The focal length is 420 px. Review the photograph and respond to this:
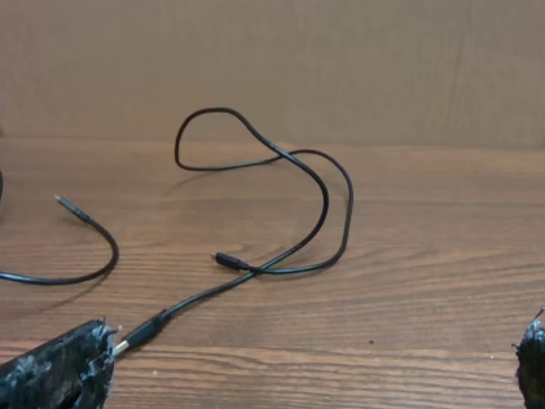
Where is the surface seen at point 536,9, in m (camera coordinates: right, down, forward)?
(0.334, -0.248, 0.490)

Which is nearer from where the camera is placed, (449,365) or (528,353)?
(528,353)

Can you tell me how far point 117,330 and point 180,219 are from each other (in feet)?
0.500

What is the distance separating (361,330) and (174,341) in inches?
5.42

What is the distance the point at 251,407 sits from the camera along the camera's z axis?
0.873ft

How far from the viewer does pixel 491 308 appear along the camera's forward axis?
31.7 centimetres

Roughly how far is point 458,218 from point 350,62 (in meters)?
0.261

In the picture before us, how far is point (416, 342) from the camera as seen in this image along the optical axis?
11.69 inches

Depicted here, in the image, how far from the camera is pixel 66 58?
61.7 centimetres

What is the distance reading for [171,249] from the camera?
0.414 m

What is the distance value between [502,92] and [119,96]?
1.784 ft

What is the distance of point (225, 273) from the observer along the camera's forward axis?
378mm

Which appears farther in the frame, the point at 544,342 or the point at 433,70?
the point at 433,70

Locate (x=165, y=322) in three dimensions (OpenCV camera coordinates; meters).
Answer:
(-0.080, 0.090, 0.333)

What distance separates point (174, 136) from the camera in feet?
2.137

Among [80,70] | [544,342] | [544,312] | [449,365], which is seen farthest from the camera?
[80,70]

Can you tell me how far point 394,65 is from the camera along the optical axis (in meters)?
0.550

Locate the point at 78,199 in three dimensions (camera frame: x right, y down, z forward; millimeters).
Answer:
(-219, -5, 507)

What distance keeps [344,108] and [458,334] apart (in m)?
0.375

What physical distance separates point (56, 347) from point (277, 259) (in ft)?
1.001

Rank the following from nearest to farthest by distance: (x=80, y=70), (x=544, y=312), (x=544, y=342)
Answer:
1. (x=544, y=342)
2. (x=544, y=312)
3. (x=80, y=70)

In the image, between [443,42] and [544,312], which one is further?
[443,42]

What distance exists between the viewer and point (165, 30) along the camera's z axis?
1.891 ft
